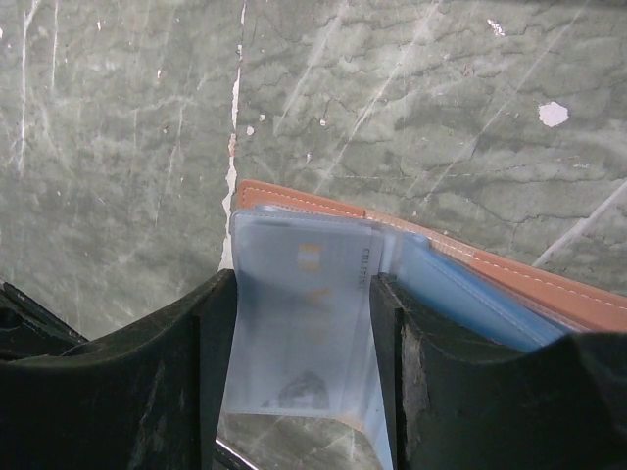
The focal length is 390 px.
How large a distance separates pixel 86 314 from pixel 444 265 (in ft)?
0.90

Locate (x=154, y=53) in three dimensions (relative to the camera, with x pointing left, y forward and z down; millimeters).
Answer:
(78, 180, -84)

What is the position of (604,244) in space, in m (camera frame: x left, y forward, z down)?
(-0.084, 0.112, 0.004)

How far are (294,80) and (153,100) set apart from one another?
0.274ft

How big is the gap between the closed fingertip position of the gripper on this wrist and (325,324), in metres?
0.02

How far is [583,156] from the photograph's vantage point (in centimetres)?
10.9

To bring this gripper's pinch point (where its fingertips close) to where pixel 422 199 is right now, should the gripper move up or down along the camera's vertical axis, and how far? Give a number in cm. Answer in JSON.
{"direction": "up", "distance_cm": 2.8}

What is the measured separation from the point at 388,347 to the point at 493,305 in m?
0.03

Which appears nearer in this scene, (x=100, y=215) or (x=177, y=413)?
(x=177, y=413)

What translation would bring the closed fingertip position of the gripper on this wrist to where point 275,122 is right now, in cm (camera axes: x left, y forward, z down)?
(1.5, 0.7, -6.1)

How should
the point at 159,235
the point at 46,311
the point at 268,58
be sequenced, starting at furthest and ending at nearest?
the point at 46,311, the point at 159,235, the point at 268,58

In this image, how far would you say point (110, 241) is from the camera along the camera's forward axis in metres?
0.24

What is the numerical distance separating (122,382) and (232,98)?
0.432 feet

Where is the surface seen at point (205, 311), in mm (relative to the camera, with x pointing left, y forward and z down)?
(31, 103, 21)

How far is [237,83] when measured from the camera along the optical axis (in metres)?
0.16

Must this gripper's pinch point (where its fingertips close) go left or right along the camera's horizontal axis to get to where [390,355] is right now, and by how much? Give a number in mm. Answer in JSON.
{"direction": "right", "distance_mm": 23}

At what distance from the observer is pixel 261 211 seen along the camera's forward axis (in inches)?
6.11

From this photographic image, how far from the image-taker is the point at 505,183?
4.78 inches

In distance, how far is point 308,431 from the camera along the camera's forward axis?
201mm

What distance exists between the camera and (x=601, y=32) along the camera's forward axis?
0.327 feet

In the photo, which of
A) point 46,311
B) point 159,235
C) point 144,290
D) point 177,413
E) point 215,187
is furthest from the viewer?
point 46,311

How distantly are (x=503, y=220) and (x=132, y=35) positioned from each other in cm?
18.5

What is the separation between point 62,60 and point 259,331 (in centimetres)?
19.2

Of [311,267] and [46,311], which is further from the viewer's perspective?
[46,311]

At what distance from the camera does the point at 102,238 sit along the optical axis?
0.812ft

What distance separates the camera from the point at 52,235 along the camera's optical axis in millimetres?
280

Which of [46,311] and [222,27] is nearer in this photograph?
[222,27]
